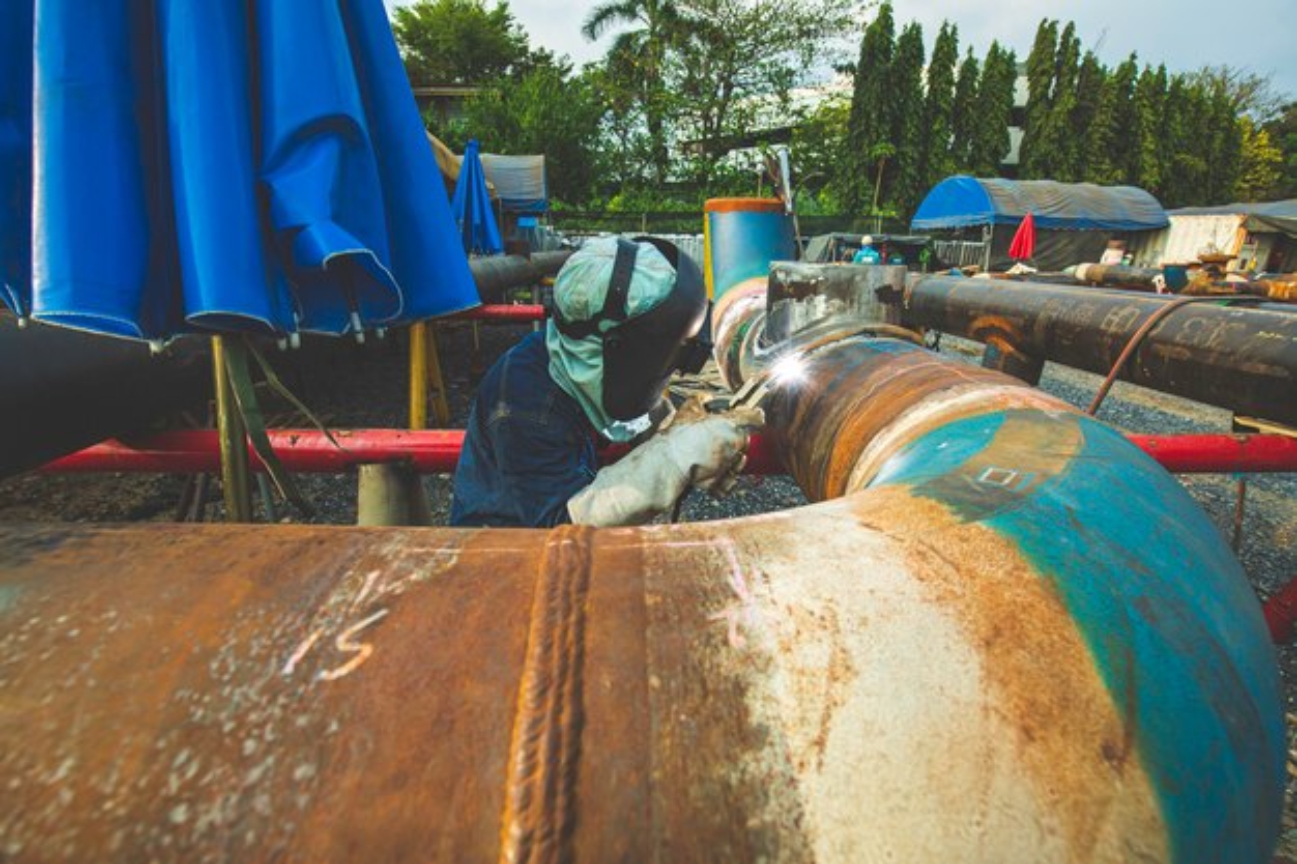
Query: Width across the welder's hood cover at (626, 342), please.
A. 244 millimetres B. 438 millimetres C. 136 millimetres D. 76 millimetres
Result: A.
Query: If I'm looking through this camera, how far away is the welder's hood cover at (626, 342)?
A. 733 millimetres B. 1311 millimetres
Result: B.
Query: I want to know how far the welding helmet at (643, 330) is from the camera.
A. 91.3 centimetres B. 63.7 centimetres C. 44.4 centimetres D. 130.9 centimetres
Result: D.
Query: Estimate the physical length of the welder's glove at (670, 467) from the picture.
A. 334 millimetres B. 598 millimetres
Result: A.
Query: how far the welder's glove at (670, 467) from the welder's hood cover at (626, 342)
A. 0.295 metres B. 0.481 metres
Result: A.
